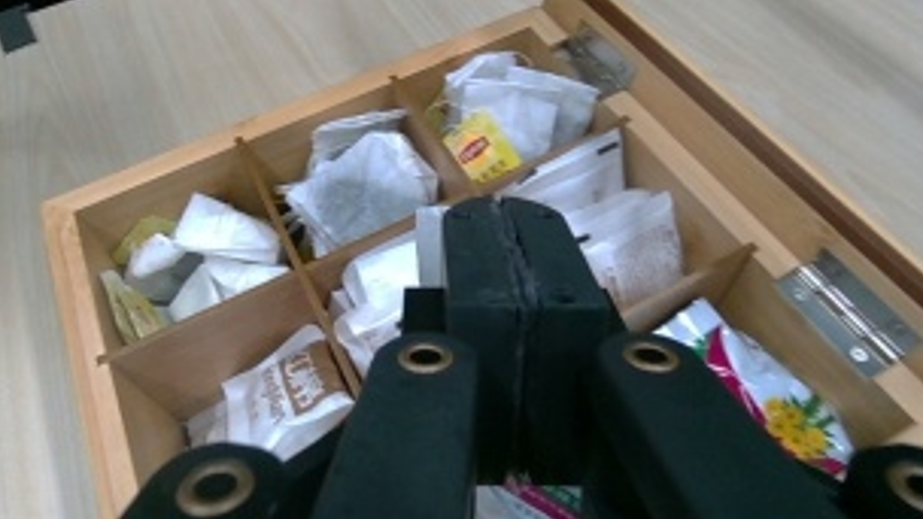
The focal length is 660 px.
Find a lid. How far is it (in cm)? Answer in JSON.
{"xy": [903, 104], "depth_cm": 35.8}
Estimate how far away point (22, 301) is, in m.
0.315
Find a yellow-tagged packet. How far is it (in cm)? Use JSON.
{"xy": [478, 141], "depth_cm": 27.5}
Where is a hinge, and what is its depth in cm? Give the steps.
Pixel: (854, 320)
Edges: (825, 336), (870, 291)
Size in the image = sqrt((870 - 825)^2 + (336 - 291)^2) = 64 px
Actual size: about 2.0 cm
Depth = focal length * actual size / size in the image = 660 * 2.0 / 64 = 20.6 cm
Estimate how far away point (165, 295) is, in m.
0.271
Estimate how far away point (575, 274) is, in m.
0.088
